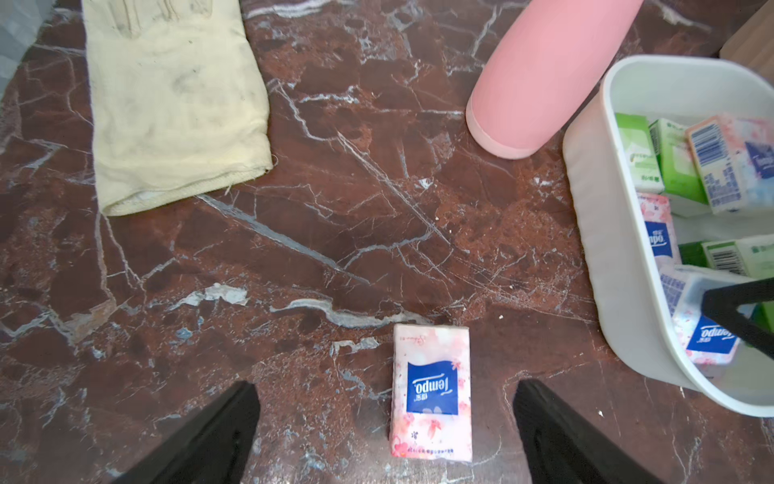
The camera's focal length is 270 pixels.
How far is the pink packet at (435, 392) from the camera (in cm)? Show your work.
True size ≈ 5.0 cm
Edges: (393, 391), (470, 394)
Apparent size = √((470 − 393)² + (394 − 391)²) = 77 px
Distance = focal length × true size ÷ apparent size = 270 × 5.0 ÷ 77 = 17.5 cm
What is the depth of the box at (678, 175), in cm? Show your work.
True size ≈ 8.7 cm
Edges: (662, 118), (691, 216)
Apparent size = √((691 − 662)² + (216 − 118)²) = 102 px
Distance = focal length × true size ÷ apparent size = 270 × 8.7 ÷ 102 = 23.0 cm
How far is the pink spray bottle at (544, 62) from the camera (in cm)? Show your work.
True size ≈ 7.3 cm
Edges: (503, 36), (590, 91)
Apparent size = √((590 − 503)² + (91 − 36)²) = 103 px
Distance = focal length × true size ÷ apparent size = 270 × 7.3 ÷ 103 = 19.1 cm
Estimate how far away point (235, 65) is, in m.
0.248
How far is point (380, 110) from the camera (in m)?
0.262
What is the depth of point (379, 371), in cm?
20.2
